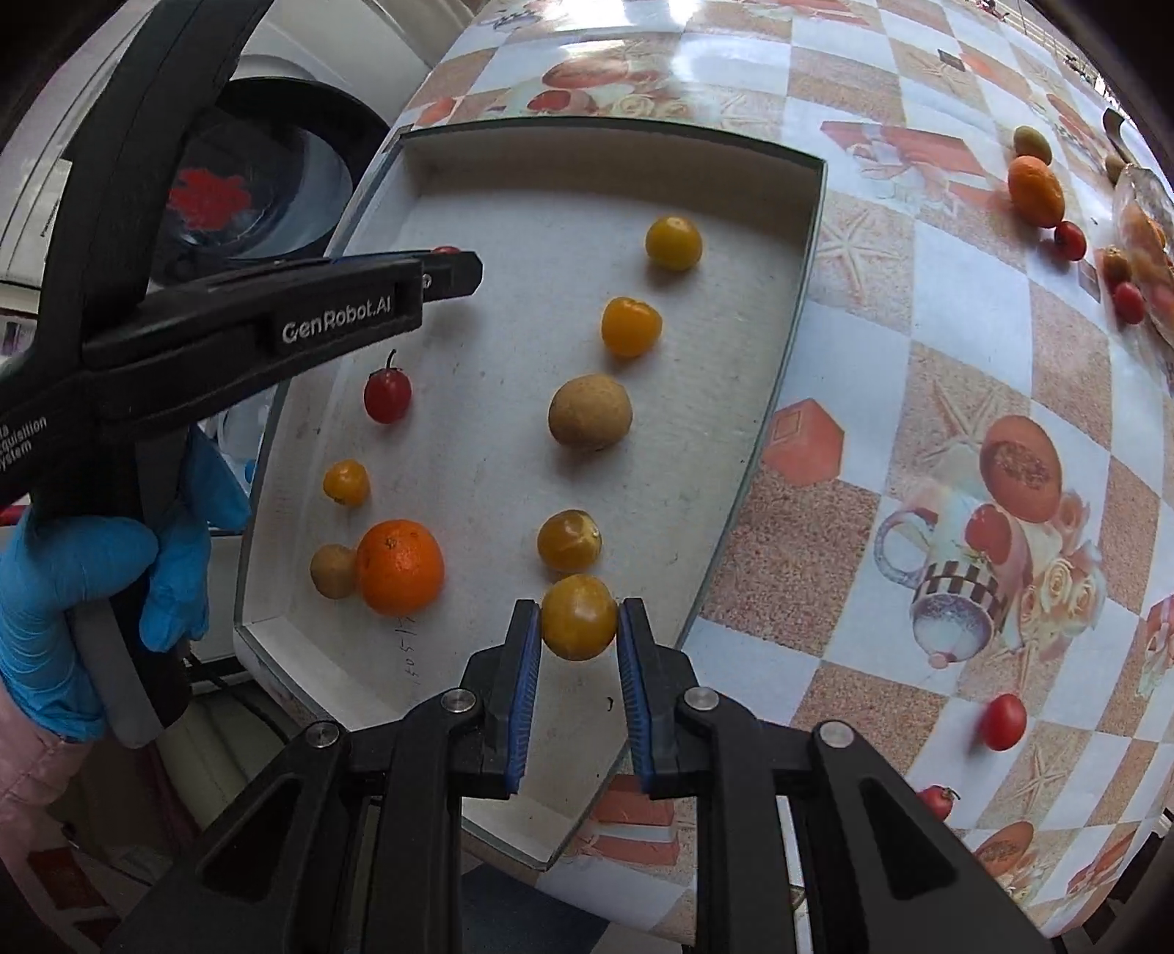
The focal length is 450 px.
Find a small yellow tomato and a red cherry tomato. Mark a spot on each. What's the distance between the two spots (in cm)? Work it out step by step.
Small yellow tomato: pixel (629, 326), depth ≈ 14.5 cm
Red cherry tomato: pixel (389, 389), depth ≈ 17.5 cm
Offset in the image plane ≈ 9.8 cm
Depth offset = 17.5 - 14.5 = 3.0 cm
Straight-line distance = √(offset in the image plane² + depth offset²) = √(9.8² + 3.0²) = 10.2 cm
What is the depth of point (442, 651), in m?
0.18
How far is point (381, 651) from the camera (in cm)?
19.4
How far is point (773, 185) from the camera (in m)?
0.13
